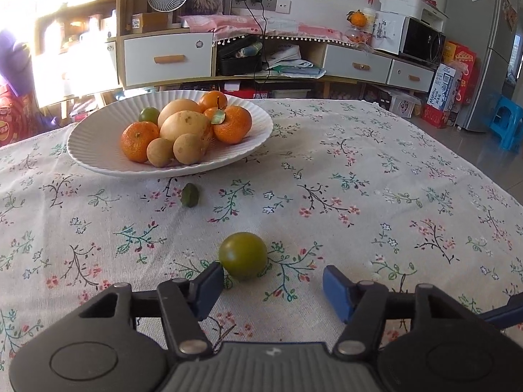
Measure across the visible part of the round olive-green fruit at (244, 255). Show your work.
Physical size ≈ 3.1 cm
Edges: (228, 236), (260, 274)
Apparent size = √((260 − 228)² + (274 − 236)²) = 50 px
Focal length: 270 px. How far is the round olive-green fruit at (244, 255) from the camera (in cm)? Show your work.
Distance from the camera = focal length × physical size / apparent size = 270 × 3.1 / 50 = 16.7 cm
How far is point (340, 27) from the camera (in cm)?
130.2
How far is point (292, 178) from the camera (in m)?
0.25
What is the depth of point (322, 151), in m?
0.29
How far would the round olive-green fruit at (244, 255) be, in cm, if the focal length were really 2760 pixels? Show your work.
Distance from the camera = focal length × physical size / apparent size = 2760 × 3.1 / 50 = 171.1 cm
